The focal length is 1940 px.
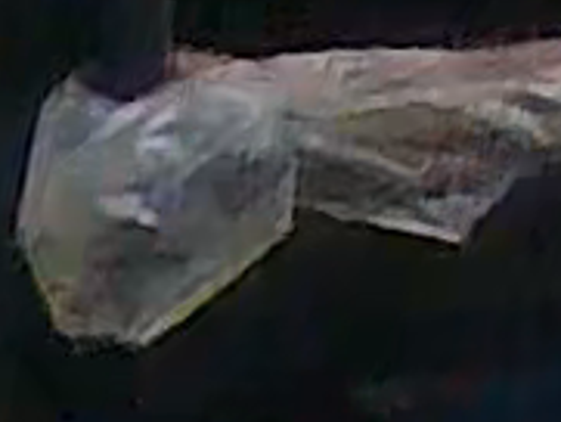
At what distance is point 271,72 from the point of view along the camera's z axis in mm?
881

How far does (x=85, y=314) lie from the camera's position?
0.894 meters

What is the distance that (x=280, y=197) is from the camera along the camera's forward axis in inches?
34.96

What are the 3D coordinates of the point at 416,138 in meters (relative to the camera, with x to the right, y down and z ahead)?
(0.062, -0.033, 0.888)

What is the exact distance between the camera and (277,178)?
0.882 m

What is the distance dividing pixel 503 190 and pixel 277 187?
0.110m

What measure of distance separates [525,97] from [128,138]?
0.181 metres

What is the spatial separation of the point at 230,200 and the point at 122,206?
0.163 feet

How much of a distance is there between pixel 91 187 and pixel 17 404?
385 millimetres

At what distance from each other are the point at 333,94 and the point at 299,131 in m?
0.023

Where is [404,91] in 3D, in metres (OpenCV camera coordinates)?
(0.056, -0.054, 0.883)

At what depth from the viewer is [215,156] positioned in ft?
2.854

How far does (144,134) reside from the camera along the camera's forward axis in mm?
864

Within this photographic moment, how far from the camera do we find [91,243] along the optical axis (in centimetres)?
87.7

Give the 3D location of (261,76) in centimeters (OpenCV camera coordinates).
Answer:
(-0.8, -6.1, 88.1)

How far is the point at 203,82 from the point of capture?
2.857 feet

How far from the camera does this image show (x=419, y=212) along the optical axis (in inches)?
35.84
